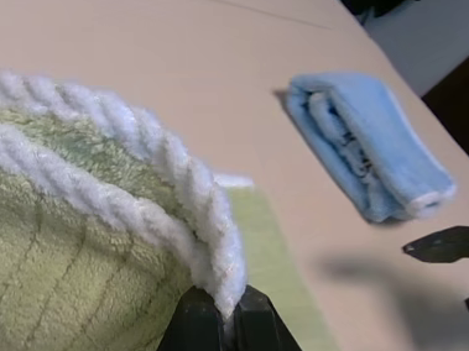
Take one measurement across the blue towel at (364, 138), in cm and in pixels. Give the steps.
True size ≈ 15.0 cm
Edge pixels: (319, 74), (419, 216)
Size in pixels = sqrt((419 - 319)^2 + (216 - 74)^2) = 174 px
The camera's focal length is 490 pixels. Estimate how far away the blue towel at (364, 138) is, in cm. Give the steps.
Depth = focal length * true size / size in pixels = 490 * 15.0 / 174 = 42.2 cm
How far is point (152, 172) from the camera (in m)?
0.118
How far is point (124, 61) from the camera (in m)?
0.359
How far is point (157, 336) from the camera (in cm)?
12.0
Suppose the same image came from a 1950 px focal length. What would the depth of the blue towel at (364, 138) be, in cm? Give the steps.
Depth = focal length * true size / size in pixels = 1950 * 15.0 / 174 = 168.1 cm
